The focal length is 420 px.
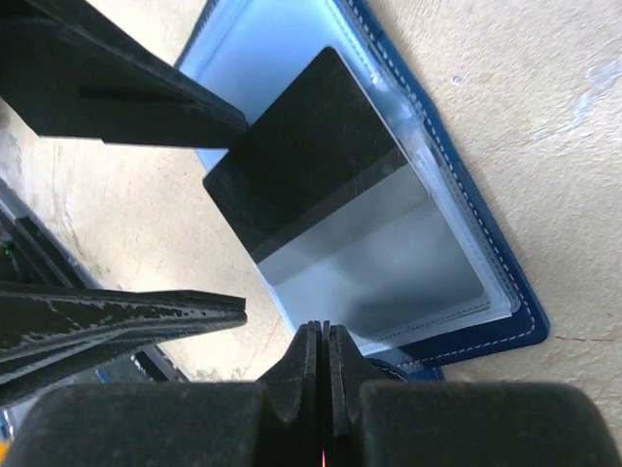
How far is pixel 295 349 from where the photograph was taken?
0.110m

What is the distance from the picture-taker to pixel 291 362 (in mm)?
100

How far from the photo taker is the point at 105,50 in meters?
0.119

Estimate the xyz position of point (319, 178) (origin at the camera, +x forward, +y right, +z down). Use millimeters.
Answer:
(150, 3, -19)

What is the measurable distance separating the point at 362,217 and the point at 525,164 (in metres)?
0.054

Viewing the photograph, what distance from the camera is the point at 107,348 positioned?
0.127 m

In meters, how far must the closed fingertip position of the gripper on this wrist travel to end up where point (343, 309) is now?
0.016

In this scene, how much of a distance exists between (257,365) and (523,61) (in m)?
0.184

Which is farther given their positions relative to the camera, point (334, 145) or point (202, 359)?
point (202, 359)

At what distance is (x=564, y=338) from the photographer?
0.378ft

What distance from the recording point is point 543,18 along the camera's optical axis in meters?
0.101

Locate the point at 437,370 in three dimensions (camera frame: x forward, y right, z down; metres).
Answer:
(0.146, 0.045, 0.048)

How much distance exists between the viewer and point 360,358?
102 mm

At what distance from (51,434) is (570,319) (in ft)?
0.404

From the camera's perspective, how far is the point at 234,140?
0.526 feet

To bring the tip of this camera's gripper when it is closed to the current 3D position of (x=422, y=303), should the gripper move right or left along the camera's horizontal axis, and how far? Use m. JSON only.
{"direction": "right", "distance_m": 0.032}

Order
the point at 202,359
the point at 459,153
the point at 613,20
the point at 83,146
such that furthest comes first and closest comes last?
the point at 83,146, the point at 202,359, the point at 459,153, the point at 613,20

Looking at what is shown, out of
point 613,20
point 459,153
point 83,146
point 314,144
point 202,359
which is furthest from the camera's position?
point 83,146

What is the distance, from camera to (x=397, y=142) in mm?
130

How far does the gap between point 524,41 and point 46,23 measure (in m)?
0.122

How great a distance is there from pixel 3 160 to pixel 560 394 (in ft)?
1.748

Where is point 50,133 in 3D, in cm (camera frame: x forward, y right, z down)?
(15.2, -9.2, -3.5)

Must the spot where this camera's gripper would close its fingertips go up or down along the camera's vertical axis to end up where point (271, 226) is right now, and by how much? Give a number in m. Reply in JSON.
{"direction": "up", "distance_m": 0.031}

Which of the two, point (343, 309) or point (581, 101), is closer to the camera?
point (581, 101)

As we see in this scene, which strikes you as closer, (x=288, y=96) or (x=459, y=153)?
(x=459, y=153)

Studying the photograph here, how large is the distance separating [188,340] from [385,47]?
213mm

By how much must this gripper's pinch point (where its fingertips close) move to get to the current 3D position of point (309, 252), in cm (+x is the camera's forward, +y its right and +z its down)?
(1.5, -0.5, -2.1)
